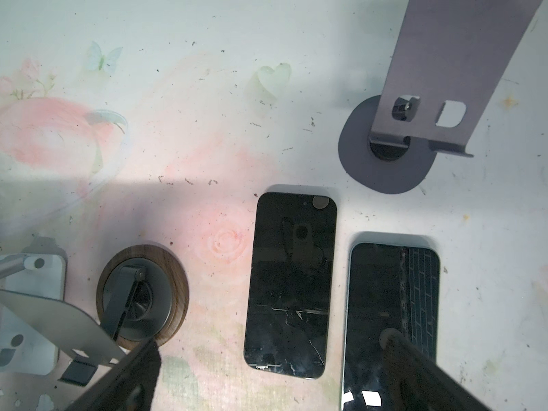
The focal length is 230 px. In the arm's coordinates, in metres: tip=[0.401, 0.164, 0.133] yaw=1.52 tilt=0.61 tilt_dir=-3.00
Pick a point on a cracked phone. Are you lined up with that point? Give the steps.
Cracked phone: at (289, 285)
Going straight down, the gripper lands at: (284, 291)
Error right in the picture ≈ 0.005 m
Error up in the picture ≈ 0.005 m
Picture right, in the arm's axes = (cos(yaw), sin(yaw)) = (cos(1.52), sin(1.52)) = (0.051, 0.999)
Picture up, in the arm's axes = (-sin(yaw), cos(yaw)) = (-0.999, 0.051)
Move = error right * picture right + error up * picture up = 0.005 * (0.051, 0.999) + 0.005 * (-0.999, 0.051) = (-0.005, 0.005) m
Target = tip + move = (0.401, 0.164) + (-0.005, 0.005) = (0.396, 0.169) m
Distance to move = sqrt((-0.005)^2 + 0.005^2) = 0.007 m
Lined up (within 0.02 m)? 0.007 < 0.02, so yes
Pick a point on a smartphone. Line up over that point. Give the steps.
Smartphone: at (397, 302)
Going straight down, the gripper lands at: (284, 291)
Error right in the picture ≈ 0.094 m
Error up in the picture ≈ -0.005 m
Picture right, in the arm's axes = (cos(yaw), sin(yaw)) = (cos(1.52), sin(1.52)) = (0.051, 0.999)
Picture up, in the arm's axes = (-sin(yaw), cos(yaw)) = (-0.999, 0.051)
Move = error right * picture right + error up * picture up = 0.094 * (0.051, 0.999) + (-0.005) * (-0.999, 0.051) = (0.010, 0.094) m
Target = tip + move = (0.401, 0.164) + (0.010, 0.094) = (0.411, 0.258) m
Distance to move = sqrt(0.010^2 + 0.094^2) = 0.095 m
Lined up to begin with (within 0.02 m)? 0.095 >= 0.02, so no
